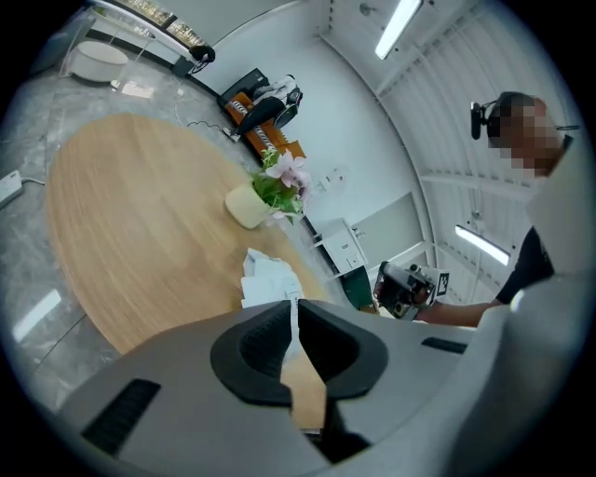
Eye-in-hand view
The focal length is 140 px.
Please tell me the depth of the surface at (216, 266) as seen from the camera. Roughly is fine.
0.2 metres
Not the pixel distance, the real one: how far is the surface at (216, 266) from the surface at (363, 263)? Roughly is fine.
3.3 metres
Which is farther from the spot the photo was taken from, the surface at (305, 238) or the surface at (347, 215)?
the surface at (347, 215)
Depth estimate for the surface at (374, 138), please. Roughly is fine.
2.4 metres
Estimate the camera's range to the surface at (363, 263). Roughly is fine.
3.0 metres
What distance separates the surface at (297, 141) from the camera? Roughly is fine.
2.5 metres
